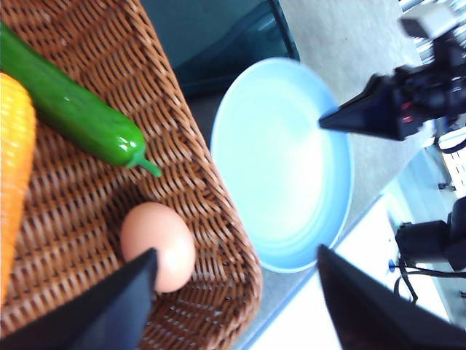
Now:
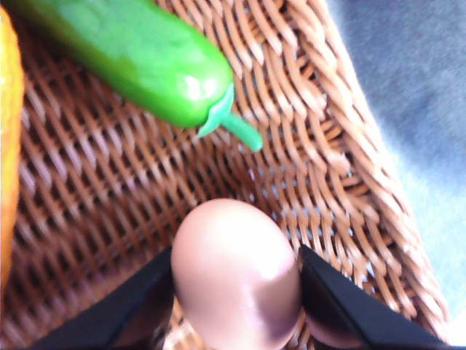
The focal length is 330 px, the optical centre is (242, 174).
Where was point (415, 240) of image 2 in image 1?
[238, 221]
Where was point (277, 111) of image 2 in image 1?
[168, 159]
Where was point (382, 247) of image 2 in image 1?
[224, 227]
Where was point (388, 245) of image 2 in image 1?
[226, 225]
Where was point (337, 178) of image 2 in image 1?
[200, 192]
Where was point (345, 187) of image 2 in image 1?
[204, 196]
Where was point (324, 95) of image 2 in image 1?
[191, 150]
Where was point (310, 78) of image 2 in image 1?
[184, 142]
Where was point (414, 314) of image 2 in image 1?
[242, 262]
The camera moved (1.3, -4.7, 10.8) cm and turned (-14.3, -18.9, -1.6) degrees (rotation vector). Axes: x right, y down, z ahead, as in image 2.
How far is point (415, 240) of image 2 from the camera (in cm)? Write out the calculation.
In image 1: (238, 221)
Lens distortion: small
Without the rotation = (238, 221) rotated by (14.3, 18.9, 1.6) degrees = (351, 139)
Shift in y = 139 - 240 = -101 px
Pixels from centre = 139 - 174 = -35 px
Depth = (focal length * move down - pixels from centre * move ahead) / shift = (330 * (-4.7) - (-35) * 10.8) / (-101) = (-1551 - (-378)) / (-101) = -1173 / (-101) = 11.6 cm
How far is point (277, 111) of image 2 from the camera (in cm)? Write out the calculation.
In image 1: (168, 159)
Lens distortion: small
Without the rotation = (168, 159) rotated by (14.3, 18.9, 1.6) degrees = (280, 73)
Shift in y = 73 - 111 = -38 px
Pixels from centre = 73 - 174 = -101 px
Depth = (focal length * move down - pixels from centre * move ahead) / shift = (330 * (-4.7) - (-101) * 10.8) / (-38) = (-1551 - (-1090.8)) / (-38) = -460.2 / (-38) = 12.1 cm
